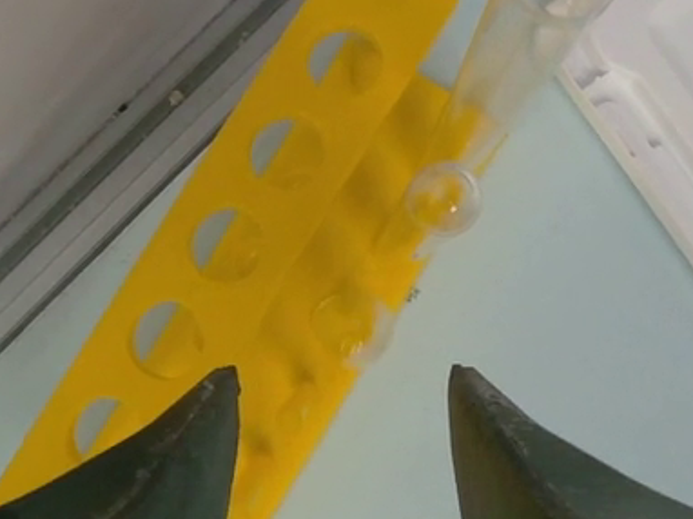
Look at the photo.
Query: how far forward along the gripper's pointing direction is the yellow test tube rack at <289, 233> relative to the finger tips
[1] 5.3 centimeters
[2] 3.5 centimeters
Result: 1
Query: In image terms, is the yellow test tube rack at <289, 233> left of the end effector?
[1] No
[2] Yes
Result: 2
